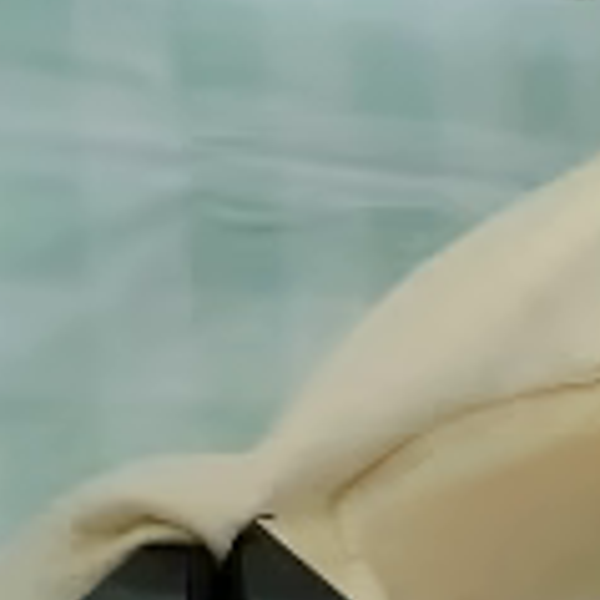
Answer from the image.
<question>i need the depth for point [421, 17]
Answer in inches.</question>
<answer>20.7 inches.</answer>
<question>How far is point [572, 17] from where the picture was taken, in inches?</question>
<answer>22.4 inches.</answer>
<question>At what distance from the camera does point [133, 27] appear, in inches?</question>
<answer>18.0 inches.</answer>
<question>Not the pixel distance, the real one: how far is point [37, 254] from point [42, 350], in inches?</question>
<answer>1.3 inches.</answer>
